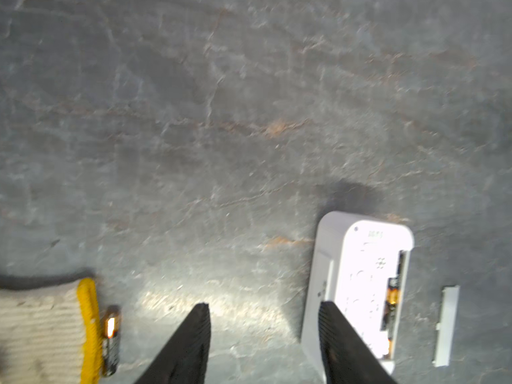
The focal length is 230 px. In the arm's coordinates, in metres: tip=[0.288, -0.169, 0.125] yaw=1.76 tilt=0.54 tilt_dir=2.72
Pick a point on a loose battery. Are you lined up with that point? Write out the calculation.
Loose battery: at (111, 341)
Where the gripper would land: (219, 246)
Gap right in the picture ≈ -0.084 m
Gap up in the picture ≈ -0.060 m
Picture right, in the arm's axes = (cos(yaw), sin(yaw)) = (cos(1.76), sin(1.76)) = (-0.188, 0.982)
Picture up, in the arm's axes = (-sin(yaw), cos(yaw)) = (-0.982, -0.188)
Move = gap right · picture right + gap up · picture up = -0.084 · (-0.188, 0.982) + (-0.060) · (-0.982, -0.188) = (0.075, -0.071) m
New position = tip + move = (0.288, -0.169) + (0.075, -0.071) = (0.363, -0.240) m
Length of the move = √(0.075² + (-0.071)²) = 0.103 m
Lined up (within 0.02 m)? 0.103 ≥ 0.02, so no
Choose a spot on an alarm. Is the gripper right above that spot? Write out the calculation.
Alarm: at (363, 286)
Where the gripper would land: (219, 246)
Gap right in the picture ≈ 0.112 m
Gap up in the picture ≈ -0.030 m
Picture right, in the arm's axes = (cos(yaw), sin(yaw)) = (cos(1.76), sin(1.76)) = (-0.188, 0.982)
Picture up, in the arm's axes = (-sin(yaw), cos(yaw)) = (-0.982, -0.188)
Move = gap right · picture right + gap up · picture up = 0.112 · (-0.188, 0.982) + (-0.030) · (-0.982, -0.188) = (0.008, 0.116) m
New position = tip + move = (0.288, -0.169) + (0.008, 0.116) = (0.296, -0.053) m
Length of the move = √(0.008² + 0.116²) = 0.116 m
Lined up (within 0.02 m)? 0.116 ≥ 0.02, so no
